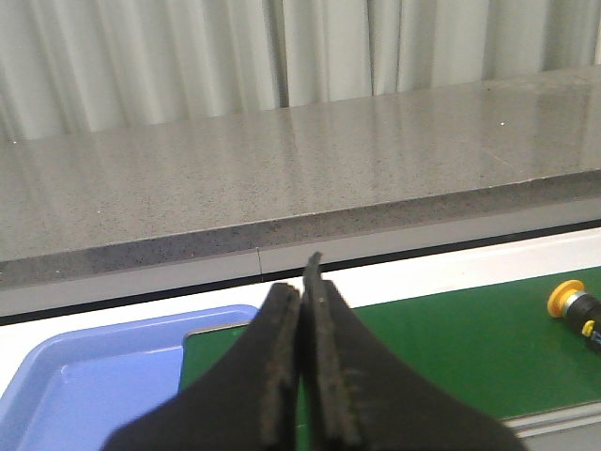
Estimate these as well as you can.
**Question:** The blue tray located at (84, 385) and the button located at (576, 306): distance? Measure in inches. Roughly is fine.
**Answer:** Estimated: 19 in.

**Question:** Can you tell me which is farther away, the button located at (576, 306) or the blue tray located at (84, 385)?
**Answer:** My answer is the blue tray.

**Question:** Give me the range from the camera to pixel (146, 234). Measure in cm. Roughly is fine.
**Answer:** Depth: 59 cm.

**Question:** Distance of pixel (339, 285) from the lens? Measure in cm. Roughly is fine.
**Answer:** Somewhere near 61 cm.

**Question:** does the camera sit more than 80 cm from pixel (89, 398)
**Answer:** No.

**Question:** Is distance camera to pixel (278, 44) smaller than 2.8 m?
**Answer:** Yes.

